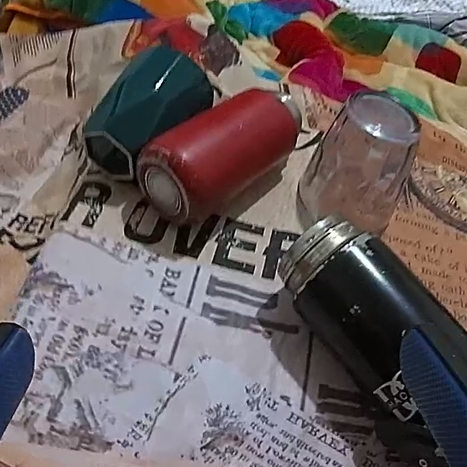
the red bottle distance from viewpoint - 26.9 centimetres
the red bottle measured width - 5.7 centimetres
